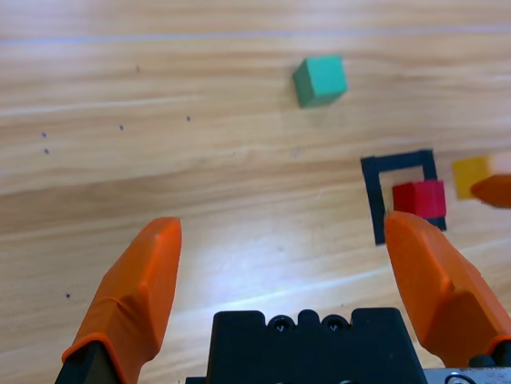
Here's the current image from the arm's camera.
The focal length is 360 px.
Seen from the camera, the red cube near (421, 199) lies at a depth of 389 mm.
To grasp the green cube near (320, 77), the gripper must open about 53 mm.
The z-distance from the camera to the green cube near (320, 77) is 369 mm.
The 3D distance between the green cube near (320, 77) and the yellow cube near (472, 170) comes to 173 mm.
